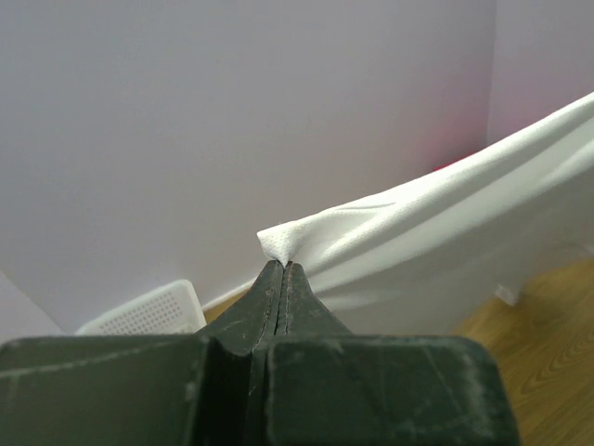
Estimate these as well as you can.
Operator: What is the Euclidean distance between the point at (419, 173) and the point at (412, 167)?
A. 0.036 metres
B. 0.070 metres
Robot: A. 0.036 metres
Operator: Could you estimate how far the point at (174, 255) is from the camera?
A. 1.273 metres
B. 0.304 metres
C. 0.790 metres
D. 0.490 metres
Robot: C. 0.790 metres
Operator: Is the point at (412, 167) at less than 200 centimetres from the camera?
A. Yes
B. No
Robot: A. Yes
